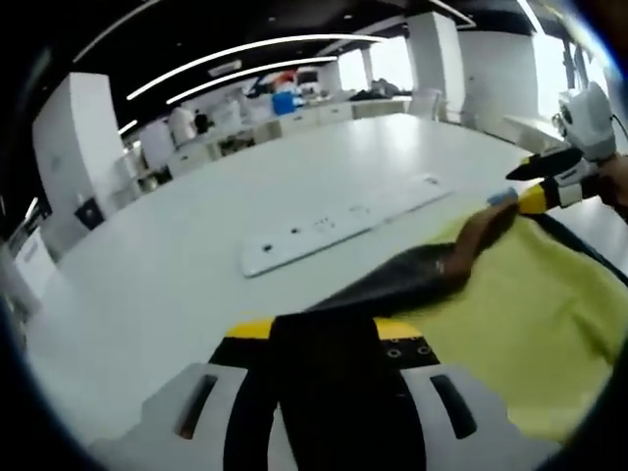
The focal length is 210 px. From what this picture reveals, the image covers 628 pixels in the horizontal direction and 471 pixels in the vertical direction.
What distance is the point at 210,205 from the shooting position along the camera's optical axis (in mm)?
318

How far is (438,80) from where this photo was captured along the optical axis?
2636 millimetres

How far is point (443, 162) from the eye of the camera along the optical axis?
30.8 centimetres

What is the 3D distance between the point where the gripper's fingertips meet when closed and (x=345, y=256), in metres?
0.063

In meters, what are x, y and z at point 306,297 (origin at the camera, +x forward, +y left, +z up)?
(0.148, 0.011, -0.049)

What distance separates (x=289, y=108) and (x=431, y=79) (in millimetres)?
3078

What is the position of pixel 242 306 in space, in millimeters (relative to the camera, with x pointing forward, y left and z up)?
(148, 62, -59)

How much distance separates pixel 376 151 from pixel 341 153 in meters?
0.070

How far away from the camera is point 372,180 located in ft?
0.931

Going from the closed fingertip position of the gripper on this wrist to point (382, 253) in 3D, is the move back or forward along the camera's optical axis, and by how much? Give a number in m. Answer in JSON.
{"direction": "forward", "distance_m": 0.046}

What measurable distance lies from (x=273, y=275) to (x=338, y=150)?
34.1 cm

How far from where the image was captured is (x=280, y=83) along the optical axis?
15.238 feet

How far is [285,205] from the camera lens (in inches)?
10.40

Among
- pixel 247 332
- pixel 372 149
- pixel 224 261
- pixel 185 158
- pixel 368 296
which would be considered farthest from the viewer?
pixel 185 158

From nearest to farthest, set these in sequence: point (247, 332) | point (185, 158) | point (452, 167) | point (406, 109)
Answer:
point (247, 332), point (452, 167), point (185, 158), point (406, 109)

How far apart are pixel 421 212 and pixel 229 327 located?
0.212 metres

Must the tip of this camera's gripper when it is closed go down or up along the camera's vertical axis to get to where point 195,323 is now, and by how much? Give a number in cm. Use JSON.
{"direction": "down", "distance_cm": 2.6}

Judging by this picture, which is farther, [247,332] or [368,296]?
[368,296]

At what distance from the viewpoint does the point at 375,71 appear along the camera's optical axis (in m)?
4.111

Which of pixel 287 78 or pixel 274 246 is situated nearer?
pixel 274 246

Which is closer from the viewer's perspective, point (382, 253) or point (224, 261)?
point (382, 253)

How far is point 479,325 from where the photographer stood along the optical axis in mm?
96

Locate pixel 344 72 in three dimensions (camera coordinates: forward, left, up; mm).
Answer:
(4749, -674, 4642)

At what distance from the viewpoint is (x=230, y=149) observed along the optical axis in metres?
3.633

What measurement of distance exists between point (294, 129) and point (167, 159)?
1268 millimetres

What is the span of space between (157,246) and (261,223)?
18.4 centimetres

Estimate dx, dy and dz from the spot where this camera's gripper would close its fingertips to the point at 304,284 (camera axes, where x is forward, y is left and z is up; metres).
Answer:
(0.034, 0.011, 0.010)
